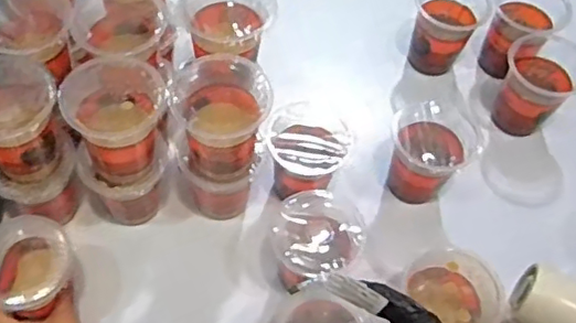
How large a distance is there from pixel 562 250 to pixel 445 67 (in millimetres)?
262

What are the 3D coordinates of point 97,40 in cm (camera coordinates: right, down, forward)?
(-17.8, -11.3, 57.0)

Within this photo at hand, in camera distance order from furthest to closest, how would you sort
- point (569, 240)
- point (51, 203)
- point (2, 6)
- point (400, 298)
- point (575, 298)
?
point (569, 240) → point (51, 203) → point (2, 6) → point (575, 298) → point (400, 298)

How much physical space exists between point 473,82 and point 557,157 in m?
0.139

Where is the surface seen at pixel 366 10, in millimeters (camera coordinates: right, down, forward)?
(99, -195, 832)

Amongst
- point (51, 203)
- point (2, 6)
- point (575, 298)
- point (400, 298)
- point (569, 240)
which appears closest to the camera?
point (400, 298)

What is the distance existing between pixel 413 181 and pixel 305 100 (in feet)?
0.724

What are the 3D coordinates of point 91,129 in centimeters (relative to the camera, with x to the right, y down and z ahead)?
(-16.9, -2.7, 51.8)

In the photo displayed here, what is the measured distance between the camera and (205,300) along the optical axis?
653mm

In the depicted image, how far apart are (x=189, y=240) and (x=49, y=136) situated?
7.92 inches

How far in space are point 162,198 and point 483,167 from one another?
0.386 meters

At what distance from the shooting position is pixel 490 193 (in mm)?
755

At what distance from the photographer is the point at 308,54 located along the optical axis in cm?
83.4

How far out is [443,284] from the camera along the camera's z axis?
1.885 feet

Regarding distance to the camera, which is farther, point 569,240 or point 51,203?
point 569,240

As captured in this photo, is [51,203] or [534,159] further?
[534,159]

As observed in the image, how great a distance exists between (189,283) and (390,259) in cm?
22.4

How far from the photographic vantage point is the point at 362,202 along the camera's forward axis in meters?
0.741

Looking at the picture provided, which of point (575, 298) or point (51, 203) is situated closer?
point (575, 298)

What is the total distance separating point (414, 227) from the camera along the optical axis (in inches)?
28.04

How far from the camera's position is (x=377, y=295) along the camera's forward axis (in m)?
0.393

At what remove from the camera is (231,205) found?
0.702 meters

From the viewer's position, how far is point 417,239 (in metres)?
0.702
